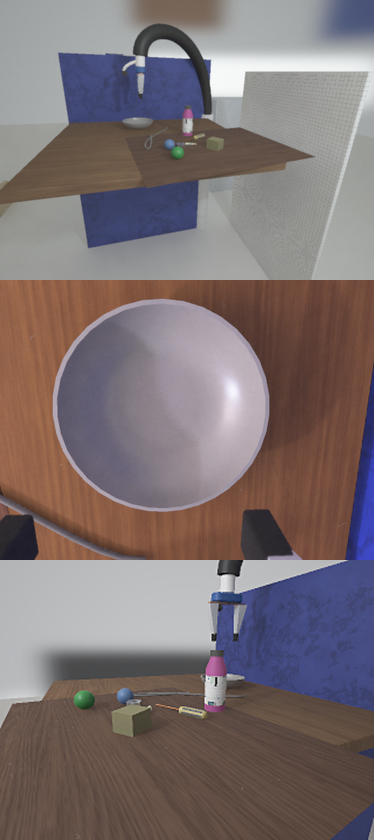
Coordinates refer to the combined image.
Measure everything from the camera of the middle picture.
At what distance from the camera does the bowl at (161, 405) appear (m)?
0.253
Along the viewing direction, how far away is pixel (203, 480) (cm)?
25.0
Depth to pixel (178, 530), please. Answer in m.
0.284
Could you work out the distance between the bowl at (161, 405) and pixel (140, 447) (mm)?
39
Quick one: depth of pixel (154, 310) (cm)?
21.1
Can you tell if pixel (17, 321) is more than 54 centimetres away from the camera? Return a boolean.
false
